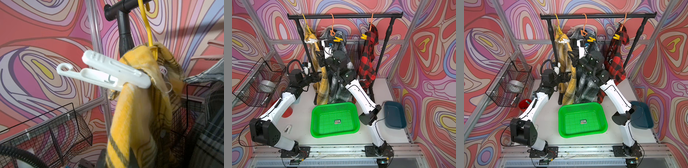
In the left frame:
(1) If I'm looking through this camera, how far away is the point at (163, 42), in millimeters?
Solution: ~418 millimeters
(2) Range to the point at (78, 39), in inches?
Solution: ~23.6 inches
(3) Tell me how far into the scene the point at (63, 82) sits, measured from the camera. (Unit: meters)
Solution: ~0.578 meters
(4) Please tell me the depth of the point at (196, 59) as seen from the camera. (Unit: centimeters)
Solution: ~35.3 centimeters
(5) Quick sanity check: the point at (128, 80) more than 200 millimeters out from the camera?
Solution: No
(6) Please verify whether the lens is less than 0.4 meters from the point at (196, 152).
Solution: Yes
